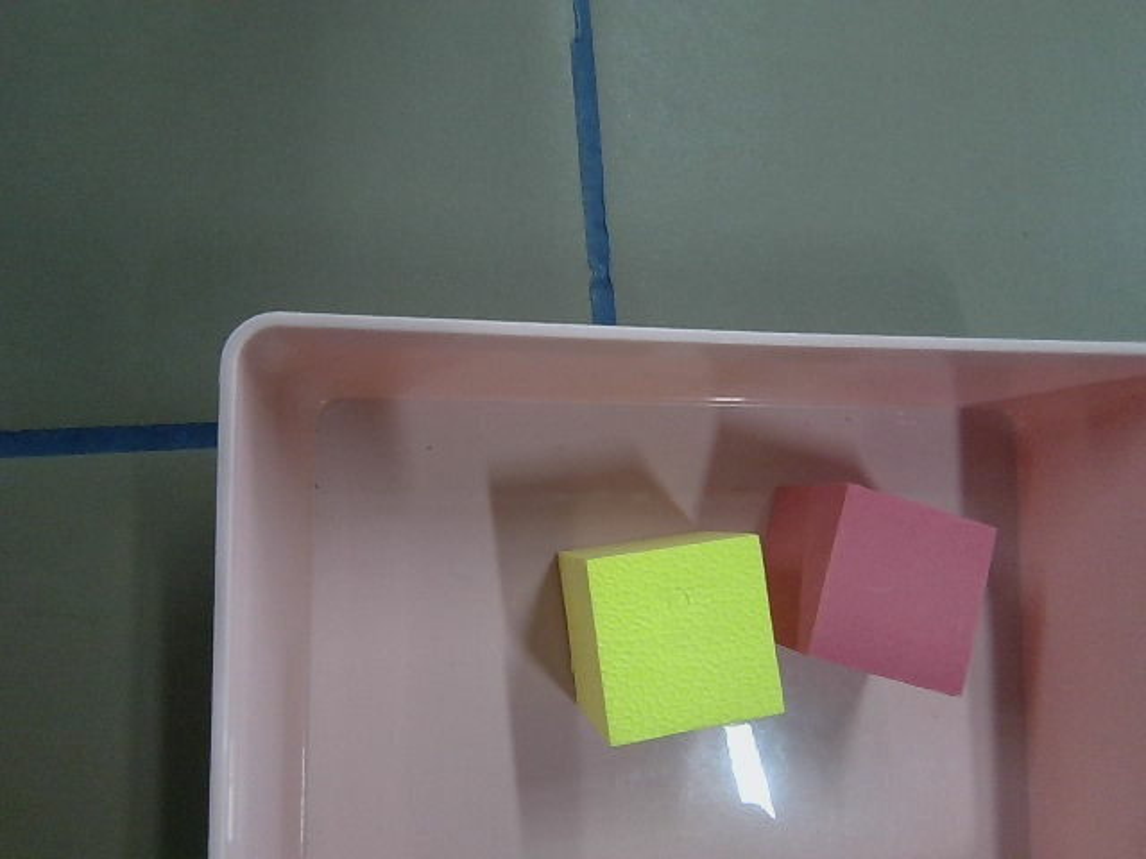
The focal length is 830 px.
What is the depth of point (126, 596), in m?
0.31
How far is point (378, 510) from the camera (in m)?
0.33
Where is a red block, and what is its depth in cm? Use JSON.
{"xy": [878, 573], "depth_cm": 29.5}
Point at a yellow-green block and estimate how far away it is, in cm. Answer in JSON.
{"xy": [670, 621], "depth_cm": 27.9}
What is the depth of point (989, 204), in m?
0.39
